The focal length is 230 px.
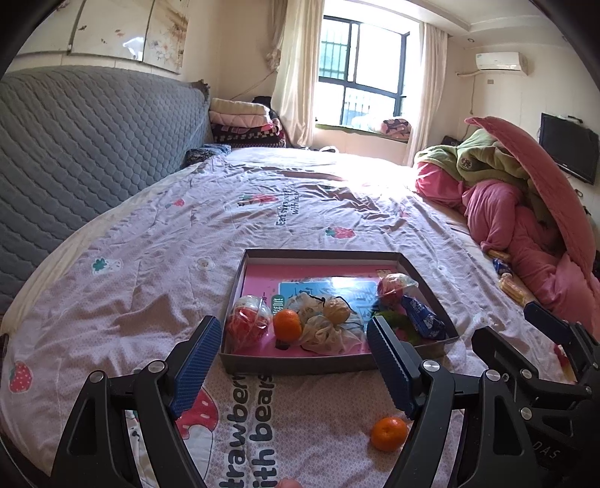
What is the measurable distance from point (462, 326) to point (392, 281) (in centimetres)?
16.1

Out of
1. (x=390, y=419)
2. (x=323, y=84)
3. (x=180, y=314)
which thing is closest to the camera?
(x=390, y=419)

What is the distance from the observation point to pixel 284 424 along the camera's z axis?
18.8 centimetres

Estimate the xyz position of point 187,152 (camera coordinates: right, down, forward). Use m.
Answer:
(-0.657, -0.630, 1.181)

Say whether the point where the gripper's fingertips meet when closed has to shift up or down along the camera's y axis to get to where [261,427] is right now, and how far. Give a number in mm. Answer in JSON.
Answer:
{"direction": "down", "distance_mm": 135}

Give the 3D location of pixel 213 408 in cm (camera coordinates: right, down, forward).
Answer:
(-8.5, 15.4, 18.9)

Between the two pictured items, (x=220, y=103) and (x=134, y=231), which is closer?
(x=134, y=231)

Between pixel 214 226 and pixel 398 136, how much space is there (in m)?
2.982

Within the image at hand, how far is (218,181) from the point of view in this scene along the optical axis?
31.06 inches

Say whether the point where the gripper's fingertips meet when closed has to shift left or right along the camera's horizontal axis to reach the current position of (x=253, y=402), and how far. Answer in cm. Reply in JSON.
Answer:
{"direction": "left", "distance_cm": 4.3}

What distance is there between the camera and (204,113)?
4.547 feet

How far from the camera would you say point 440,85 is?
200.2cm

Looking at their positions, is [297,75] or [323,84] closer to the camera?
[297,75]

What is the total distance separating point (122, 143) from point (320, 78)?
10.487 feet

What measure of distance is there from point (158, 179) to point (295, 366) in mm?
1055

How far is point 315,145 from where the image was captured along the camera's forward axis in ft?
8.654

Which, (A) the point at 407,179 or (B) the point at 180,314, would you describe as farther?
(A) the point at 407,179

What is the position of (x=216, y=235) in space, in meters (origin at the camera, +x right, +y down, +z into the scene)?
(-0.173, -0.048, 0.478)

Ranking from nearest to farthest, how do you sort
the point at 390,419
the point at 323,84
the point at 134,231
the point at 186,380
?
the point at 186,380, the point at 390,419, the point at 134,231, the point at 323,84

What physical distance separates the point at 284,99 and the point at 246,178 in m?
1.973

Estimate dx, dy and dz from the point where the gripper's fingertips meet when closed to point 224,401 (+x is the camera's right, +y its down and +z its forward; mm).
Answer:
(-75, 113, 67)

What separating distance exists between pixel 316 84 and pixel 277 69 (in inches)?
19.51

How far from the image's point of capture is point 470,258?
1.487ft

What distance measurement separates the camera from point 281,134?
196.4 centimetres

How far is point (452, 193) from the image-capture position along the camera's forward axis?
811 millimetres

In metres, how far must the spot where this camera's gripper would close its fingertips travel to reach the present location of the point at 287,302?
0.195

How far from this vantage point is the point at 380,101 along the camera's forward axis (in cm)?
285.1
